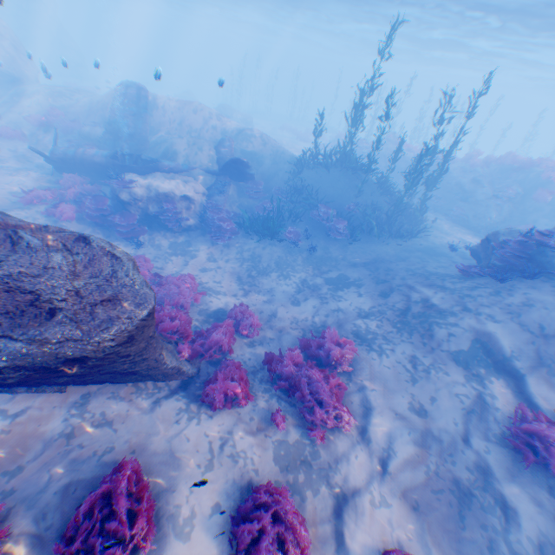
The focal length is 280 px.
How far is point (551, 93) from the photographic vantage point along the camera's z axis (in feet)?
173

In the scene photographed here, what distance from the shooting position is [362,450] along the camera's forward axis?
5.86 m

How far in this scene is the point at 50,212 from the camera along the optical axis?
12.1 m

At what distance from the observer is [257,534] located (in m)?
3.93

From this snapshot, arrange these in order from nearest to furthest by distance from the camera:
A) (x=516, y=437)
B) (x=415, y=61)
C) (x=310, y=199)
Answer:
1. (x=516, y=437)
2. (x=310, y=199)
3. (x=415, y=61)

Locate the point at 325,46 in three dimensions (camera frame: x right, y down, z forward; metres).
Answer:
(9.80, -47.08, 56.53)

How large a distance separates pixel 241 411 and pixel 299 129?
45467 mm

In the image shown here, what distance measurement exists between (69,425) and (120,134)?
17.3 metres

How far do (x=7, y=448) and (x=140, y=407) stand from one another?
6.06 feet

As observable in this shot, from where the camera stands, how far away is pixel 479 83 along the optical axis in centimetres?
6091

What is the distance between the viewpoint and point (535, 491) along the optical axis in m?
5.18

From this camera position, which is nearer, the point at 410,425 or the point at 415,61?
the point at 410,425

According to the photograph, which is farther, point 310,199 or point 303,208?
point 310,199

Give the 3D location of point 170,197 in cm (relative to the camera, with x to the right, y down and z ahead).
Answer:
(-517, -387, 1340)

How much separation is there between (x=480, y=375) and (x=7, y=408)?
9.89 m

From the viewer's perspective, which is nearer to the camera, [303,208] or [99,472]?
[99,472]

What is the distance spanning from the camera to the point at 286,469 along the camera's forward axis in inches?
194

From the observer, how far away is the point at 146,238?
43.9ft

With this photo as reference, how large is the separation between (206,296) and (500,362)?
9.24 metres

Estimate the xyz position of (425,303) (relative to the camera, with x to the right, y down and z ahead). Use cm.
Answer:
(497, 86, 932)

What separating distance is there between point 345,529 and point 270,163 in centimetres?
1717

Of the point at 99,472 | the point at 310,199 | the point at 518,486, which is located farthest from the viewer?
the point at 310,199

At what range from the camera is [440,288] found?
974 centimetres
